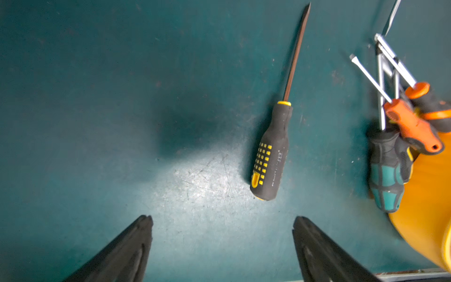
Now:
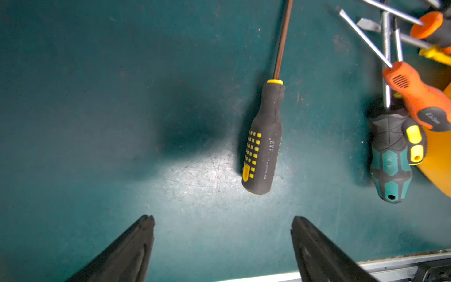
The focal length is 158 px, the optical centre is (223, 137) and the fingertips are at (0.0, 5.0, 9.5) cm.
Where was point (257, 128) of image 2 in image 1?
[268, 140]
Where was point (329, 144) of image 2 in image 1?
[325, 161]
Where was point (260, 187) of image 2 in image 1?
[268, 193]
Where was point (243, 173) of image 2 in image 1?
[252, 180]
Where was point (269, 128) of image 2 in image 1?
[278, 142]
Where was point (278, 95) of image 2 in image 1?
[287, 114]
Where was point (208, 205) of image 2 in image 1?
[217, 209]
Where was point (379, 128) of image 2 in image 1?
[377, 148]
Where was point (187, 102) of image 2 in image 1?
[209, 113]
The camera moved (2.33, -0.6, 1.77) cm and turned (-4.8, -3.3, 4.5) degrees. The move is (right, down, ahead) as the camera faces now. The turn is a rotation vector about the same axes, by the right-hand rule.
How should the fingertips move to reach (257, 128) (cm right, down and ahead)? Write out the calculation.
Same point in image 1: (268, 140)
Lens distortion: small
Corrected for the turn = (268, 140) rotated by (4.8, 3.3, -4.5) degrees = (278, 123)
Shift in x = 278 - 257 = 21 px
Pixels from centre = 278 - 223 = 55 px
Depth = (focal length * move right - pixels from centre * move ahead) / shift = (158 * 2.33 - 55 * 1.77) / 21 = (368.14 - 97.35) / 21 = 270.79 / 21 = 12.9 cm
Right of the camera = (x - centre x) * depth / focal length = (257 - 223) * 12.9 / 158 = 2.8 cm
Down from the camera = (y - centre y) * depth / focal length = (128 - 137) * 12.9 / 158 = -0.7 cm
From the fingertips = (right, down, depth) - fingertips = (2.8, -0.7, 12.9) - (0.0, 5.0, 9.5) = (2.8, -5.7, 3.4) cm
Would the fingertips close on that exact spot? no
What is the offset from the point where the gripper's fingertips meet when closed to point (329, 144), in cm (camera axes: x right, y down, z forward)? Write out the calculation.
Same point in image 1: (325, 161)
Lens distortion: small
Corrected for the turn = (325, 161) rotated by (4.8, 3.3, -4.5) degrees = (339, 140)
Shift in x = 339 - 329 = 10 px
Pixels from centre = 339 - 223 = 116 px
Depth = (focal length * move right - pixels from centre * move ahead) / shift = (158 * 2.33 - 116 * 1.77) / 10 = (368.14 - 205.32) / 10 = 162.82 / 10 = 16.3 cm
Right of the camera = (x - centre x) * depth / focal length = (329 - 223) * 16.3 / 158 = 10.9 cm
Down from the camera = (y - centre y) * depth / focal length = (144 - 137) * 16.3 / 158 = 0.7 cm
From the fingertips = (right, down, depth) - fingertips = (10.9, 0.7, 16.3) - (0.0, 5.0, 9.5) = (10.9, -4.3, 6.8) cm
Would the fingertips close on that exact spot? no
